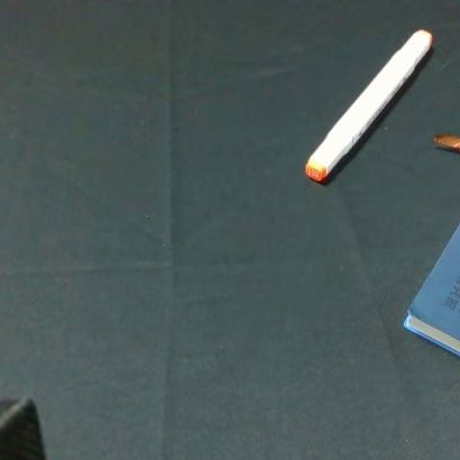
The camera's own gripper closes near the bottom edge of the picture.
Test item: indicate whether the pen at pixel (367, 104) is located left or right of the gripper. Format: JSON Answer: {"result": "right"}
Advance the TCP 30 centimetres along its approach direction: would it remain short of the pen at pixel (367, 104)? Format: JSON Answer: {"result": true}
